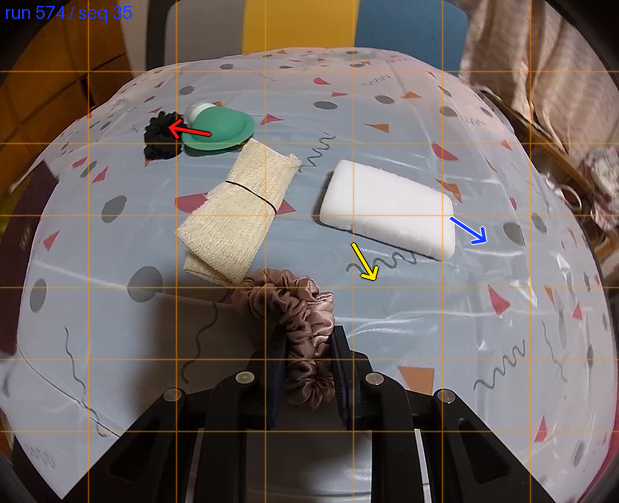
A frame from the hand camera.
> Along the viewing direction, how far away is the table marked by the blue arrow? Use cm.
Around 16.2cm.
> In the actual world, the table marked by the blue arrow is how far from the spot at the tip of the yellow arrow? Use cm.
Approximately 11.6cm.
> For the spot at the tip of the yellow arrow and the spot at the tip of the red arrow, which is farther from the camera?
My answer is the spot at the tip of the red arrow.
